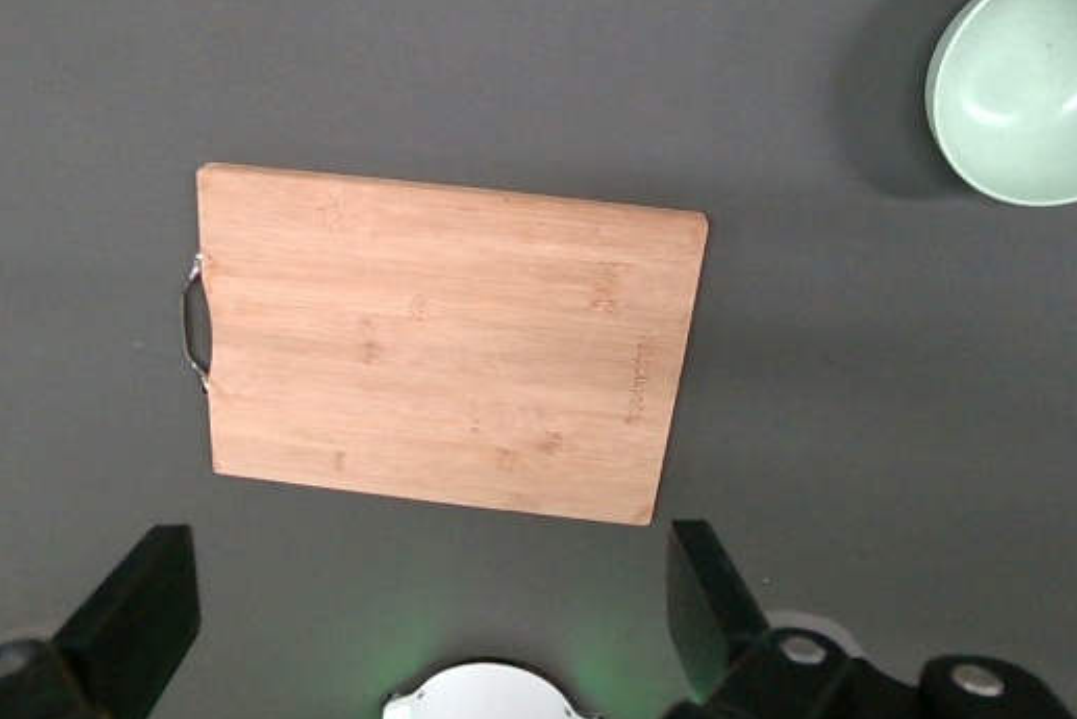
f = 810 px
width of the wooden cutting board	324 mm
the wooden cutting board camera depth	554 mm
